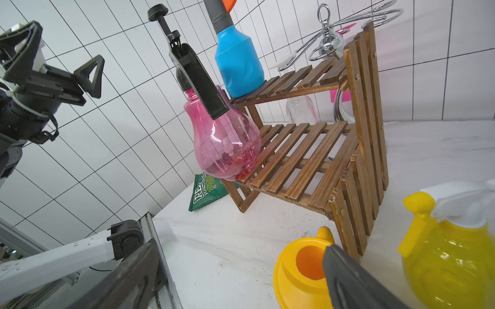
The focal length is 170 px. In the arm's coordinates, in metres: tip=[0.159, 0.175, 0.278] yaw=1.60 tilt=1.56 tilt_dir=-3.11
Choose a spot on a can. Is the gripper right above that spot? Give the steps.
Can: pixel (297, 273)
Where the gripper would land: below the picture
Gap right in the picture: about 0.008 m
Gap up in the picture: about 0.066 m
Picture right, in the arm's axes = (cos(yaw), sin(yaw)) = (cos(1.60), sin(1.60)) = (-0.029, 1.000)
Picture up, in the arm's axes = (-sin(yaw), cos(yaw)) = (-1.000, -0.029)
Move = gap right * picture right + gap up * picture up = 0.008 * (-0.029, 1.000) + 0.066 * (-1.000, -0.029) = (-0.066, 0.006) m
New position = tip + move = (0.159, 0.175) + (-0.066, 0.006) = (0.093, 0.181) m
Length of the move = sqrt((-0.066)^2 + 0.006^2) = 0.066 m
Lined up (within 0.02 m)? 0.066 >= 0.02, so no
